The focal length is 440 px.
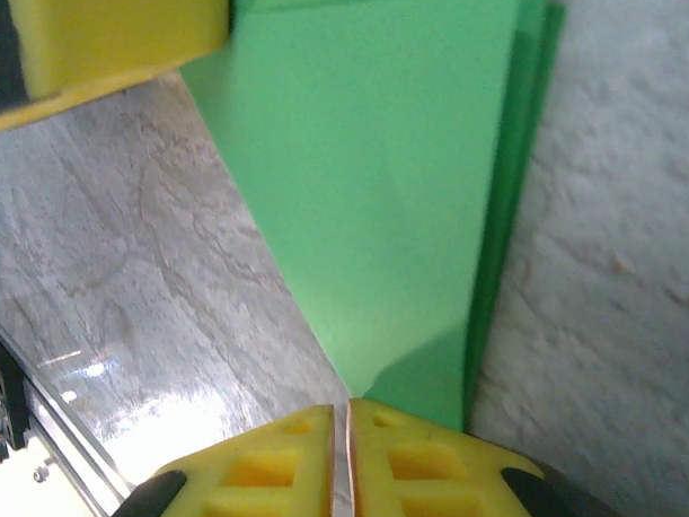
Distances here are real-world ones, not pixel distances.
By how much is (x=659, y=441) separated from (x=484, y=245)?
0.115ft

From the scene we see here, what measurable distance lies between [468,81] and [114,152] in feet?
0.385

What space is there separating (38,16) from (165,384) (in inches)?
4.58

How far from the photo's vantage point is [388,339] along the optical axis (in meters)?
0.081

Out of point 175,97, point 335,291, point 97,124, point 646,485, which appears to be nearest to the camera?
point 646,485

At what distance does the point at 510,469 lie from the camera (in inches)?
2.51

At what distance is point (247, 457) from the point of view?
70mm

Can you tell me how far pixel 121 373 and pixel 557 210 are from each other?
170 millimetres

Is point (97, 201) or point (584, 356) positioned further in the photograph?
point (97, 201)

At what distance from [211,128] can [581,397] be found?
9.2 centimetres

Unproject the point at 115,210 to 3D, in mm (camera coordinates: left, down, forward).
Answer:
(76, -16, 144)

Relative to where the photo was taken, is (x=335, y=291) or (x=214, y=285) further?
(x=214, y=285)

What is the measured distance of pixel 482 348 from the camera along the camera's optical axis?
7.3cm

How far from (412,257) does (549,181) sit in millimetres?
24

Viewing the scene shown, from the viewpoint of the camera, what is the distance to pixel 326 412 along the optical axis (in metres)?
0.084

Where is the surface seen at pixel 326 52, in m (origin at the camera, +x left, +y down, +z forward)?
(0.003, -0.036, 0.076)

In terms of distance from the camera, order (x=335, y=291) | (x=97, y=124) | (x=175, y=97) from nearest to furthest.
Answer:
(x=335, y=291)
(x=175, y=97)
(x=97, y=124)

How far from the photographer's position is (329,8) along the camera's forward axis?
0.240 ft

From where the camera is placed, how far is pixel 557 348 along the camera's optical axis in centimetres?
6.5

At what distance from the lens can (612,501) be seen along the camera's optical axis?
0.213ft

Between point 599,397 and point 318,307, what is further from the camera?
point 318,307

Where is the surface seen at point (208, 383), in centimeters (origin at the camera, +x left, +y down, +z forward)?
(4.1, 3.7, 13.1)

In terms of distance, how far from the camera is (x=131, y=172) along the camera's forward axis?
13.2cm
